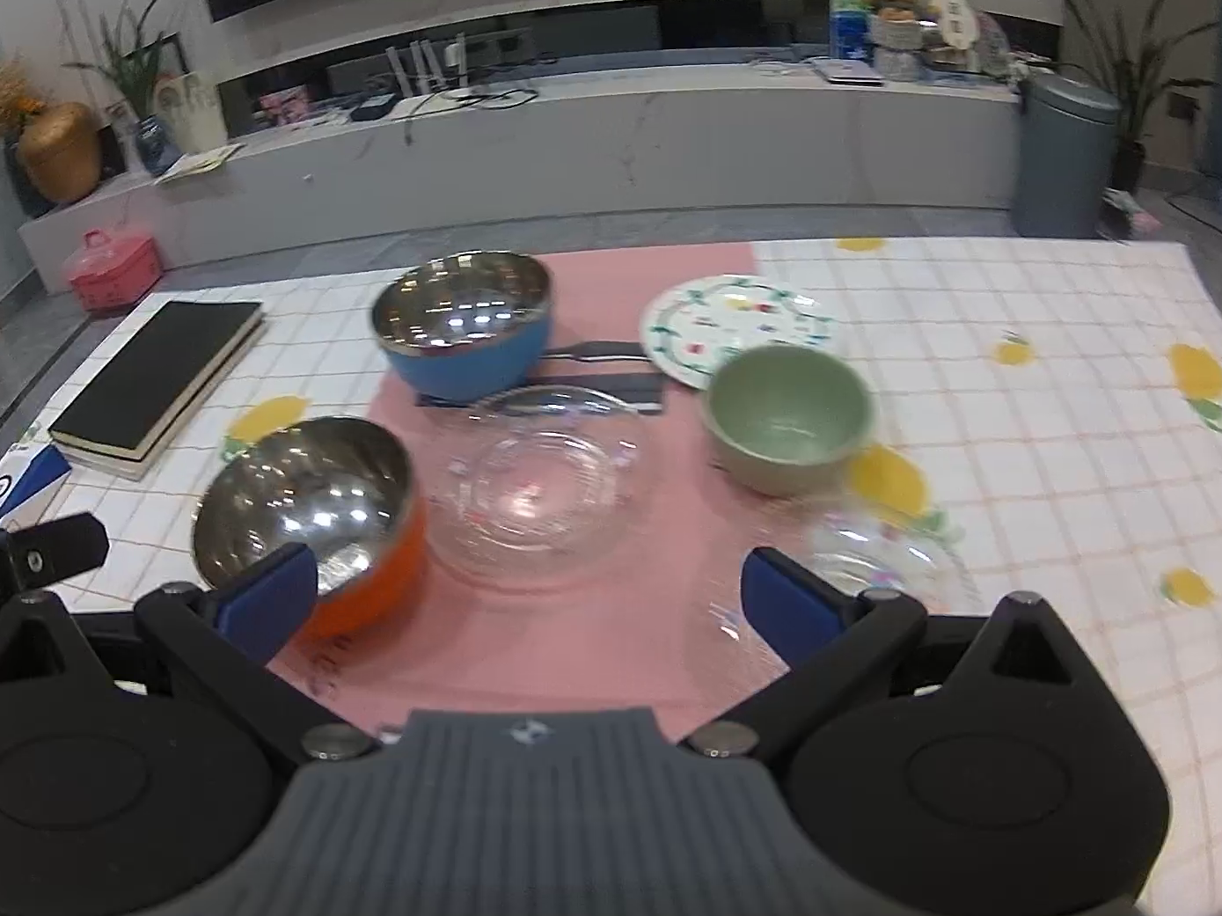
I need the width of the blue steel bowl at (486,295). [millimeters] 123 mm
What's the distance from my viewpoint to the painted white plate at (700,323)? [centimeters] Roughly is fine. 48 cm
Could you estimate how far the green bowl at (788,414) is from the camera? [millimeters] 377 mm
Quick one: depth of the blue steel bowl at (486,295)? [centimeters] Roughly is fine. 47 cm
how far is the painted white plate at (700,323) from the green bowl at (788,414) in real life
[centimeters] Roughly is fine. 13 cm
